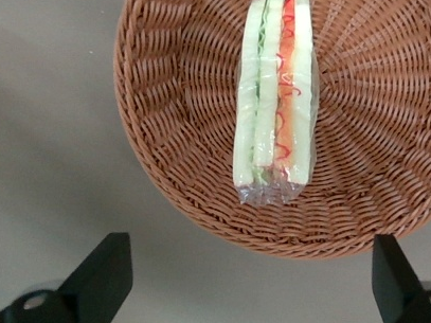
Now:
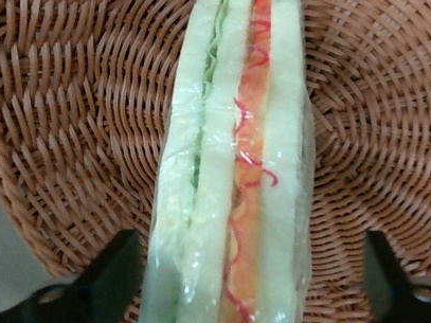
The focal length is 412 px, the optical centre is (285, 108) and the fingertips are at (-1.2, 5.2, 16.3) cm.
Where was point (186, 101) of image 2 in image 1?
[250, 55]
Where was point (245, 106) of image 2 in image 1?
[282, 56]
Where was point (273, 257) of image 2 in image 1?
[300, 129]
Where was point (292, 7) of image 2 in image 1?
[306, 7]
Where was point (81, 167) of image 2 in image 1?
[167, 110]
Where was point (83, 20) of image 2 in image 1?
[178, 16]
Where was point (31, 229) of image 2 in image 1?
[143, 142]
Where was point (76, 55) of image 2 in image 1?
[171, 38]
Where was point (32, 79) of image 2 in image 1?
[148, 51]
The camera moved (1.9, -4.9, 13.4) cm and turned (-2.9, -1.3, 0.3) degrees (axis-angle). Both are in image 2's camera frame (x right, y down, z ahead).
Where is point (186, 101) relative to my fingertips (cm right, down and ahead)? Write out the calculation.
In image 1: (250, 55)
Lens distortion: small
Corrected for the turn = (250, 55) rotated by (2.9, 1.3, -0.3) degrees = (259, 34)
Parallax in x = 259 − 186 = 73 px
Pixels from centre = 259 − 285 = -26 px
Depth = (focal length × move right − pixels from centre × move ahead) ÷ parallax = (412 × 1.9 − (-26) × 13.4) ÷ 73 = (782.8 − (-348.4)) ÷ 73 = 1131.2 ÷ 73 = 15.5 cm
Right of the camera = (x − centre x) × depth ÷ focal length = (186 − 285) × 15.5 ÷ 412 = -3.7 cm
Down from the camera = (y − centre y) × depth ÷ focal length = (101 − 108) × 15.5 ÷ 412 = -0.3 cm
From the fingertips = (right, down, depth) − fingertips = (-3.7, -0.3, 15.5) − (-1.2, 5.2, 16.3) = (-2.5, -5.5, -0.8) cm
Would the fingertips close on that exact spot? no
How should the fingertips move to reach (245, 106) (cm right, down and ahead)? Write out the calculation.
In image 1: (282, 56)
Lens distortion: small
Corrected for the turn = (282, 56) rotated by (2.9, 1.3, -0.3) degrees = (291, 35)
Parallax in y = 35 − 106 = -71 px
Pixels from centre = 35 − 108 = -73 px
Depth = (focal length × move down − pixels from centre × move ahead) ÷ parallax = (412 × (-4.9) − (-73) × 13.4) ÷ (-71) = (-2018.8 − (-978.2)) ÷ (-71) = -1040.6 ÷ (-71) = 14.7 cm
Right of the camera = (x − centre x) × depth ÷ focal length = (245 − 285) × 14.7 ÷ 412 = -1.4 cm
Down from the camera = (y − centre y) × depth ÷ focal length = (106 − 108) × 14.7 ÷ 412 = -0.1 cm
From the fingertips = (right, down, depth) − fingertips = (-1.4, -0.1, 14.7) − (-1.2, 5.2, 16.3) = (-0.2, -5.3, -1.6) cm
Would the fingertips close on that exact spot? no
